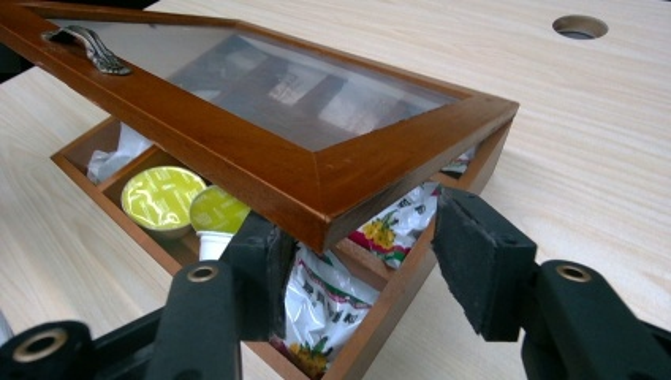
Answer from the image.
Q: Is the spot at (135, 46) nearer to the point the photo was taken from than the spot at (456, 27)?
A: Yes
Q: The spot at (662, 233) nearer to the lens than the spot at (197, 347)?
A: No
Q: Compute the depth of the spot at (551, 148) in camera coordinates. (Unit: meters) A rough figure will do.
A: Roughly 0.26 meters
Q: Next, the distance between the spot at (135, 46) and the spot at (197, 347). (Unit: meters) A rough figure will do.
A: Roughly 0.19 meters
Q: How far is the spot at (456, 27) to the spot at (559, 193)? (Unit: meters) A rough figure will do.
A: Roughly 0.23 meters
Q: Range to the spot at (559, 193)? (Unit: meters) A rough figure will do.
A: Roughly 0.24 meters
